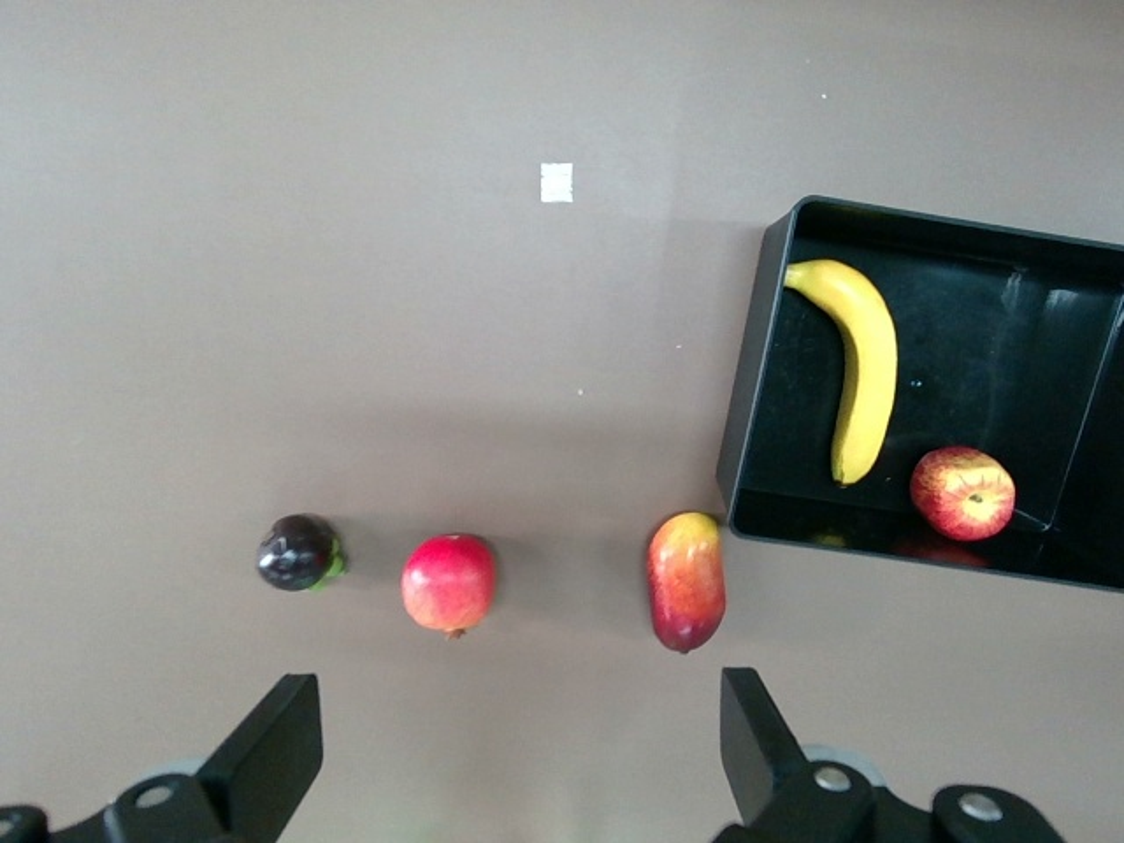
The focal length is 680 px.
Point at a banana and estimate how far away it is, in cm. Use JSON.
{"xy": [833, 285], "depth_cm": 51.4}
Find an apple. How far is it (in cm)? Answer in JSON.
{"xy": [961, 490], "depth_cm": 51.9}
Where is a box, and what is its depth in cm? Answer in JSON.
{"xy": [1005, 315], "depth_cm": 55.3}
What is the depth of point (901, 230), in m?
0.501
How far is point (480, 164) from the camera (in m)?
0.532
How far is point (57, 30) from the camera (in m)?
0.515
